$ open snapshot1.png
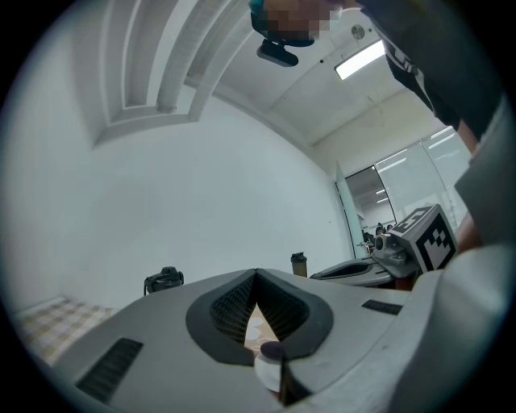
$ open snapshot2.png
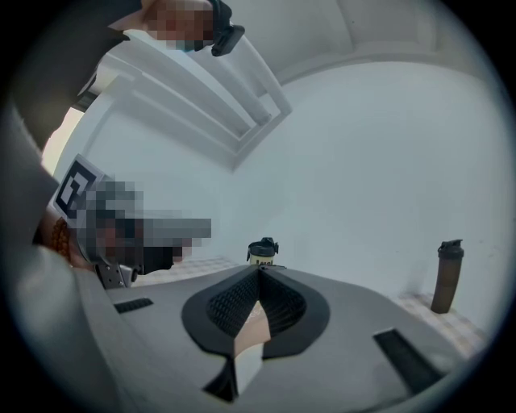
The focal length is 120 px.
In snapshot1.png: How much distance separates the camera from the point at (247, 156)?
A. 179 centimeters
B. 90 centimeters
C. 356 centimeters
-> B. 90 centimeters
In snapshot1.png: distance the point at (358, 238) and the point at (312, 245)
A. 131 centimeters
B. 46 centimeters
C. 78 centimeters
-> A. 131 centimeters
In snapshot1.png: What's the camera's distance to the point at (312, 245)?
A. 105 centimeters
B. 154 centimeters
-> A. 105 centimeters
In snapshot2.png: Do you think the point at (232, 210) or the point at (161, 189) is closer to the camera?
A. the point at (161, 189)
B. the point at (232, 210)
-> A. the point at (161, 189)
